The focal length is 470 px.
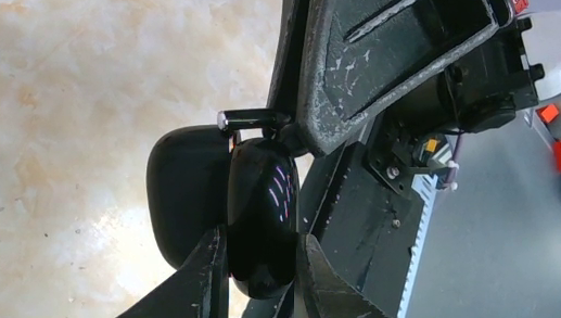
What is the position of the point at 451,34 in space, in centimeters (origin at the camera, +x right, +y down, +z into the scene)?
(5.9, -4.3, 16.8)

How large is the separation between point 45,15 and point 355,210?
1.008 feet

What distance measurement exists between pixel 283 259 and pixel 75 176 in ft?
0.677

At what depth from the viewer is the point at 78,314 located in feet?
0.887

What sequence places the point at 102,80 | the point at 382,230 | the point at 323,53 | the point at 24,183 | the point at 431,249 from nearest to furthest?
1. the point at 323,53
2. the point at 24,183
3. the point at 102,80
4. the point at 382,230
5. the point at 431,249

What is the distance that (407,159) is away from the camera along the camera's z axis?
509mm

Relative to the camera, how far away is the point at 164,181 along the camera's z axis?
0.143m

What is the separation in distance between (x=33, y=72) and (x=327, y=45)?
0.229 metres

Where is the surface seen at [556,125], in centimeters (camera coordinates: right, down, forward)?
(47.5, -5.7, 83.0)

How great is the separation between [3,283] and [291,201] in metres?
0.204

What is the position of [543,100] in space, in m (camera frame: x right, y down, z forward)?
(0.245, -0.054, 0.449)

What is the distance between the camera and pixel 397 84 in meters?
0.156

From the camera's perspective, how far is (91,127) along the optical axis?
1.012ft

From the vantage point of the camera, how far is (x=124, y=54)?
1.117 ft

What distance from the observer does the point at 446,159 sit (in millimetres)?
574

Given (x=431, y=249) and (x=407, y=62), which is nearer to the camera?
(x=407, y=62)

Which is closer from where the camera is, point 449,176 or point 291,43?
point 291,43

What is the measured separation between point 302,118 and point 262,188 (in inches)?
0.96

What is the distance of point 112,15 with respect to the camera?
0.343 metres

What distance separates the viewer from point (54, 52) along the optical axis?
30.7 centimetres

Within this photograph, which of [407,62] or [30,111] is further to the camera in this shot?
[30,111]

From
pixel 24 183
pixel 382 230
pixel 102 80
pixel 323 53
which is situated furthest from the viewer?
pixel 382 230
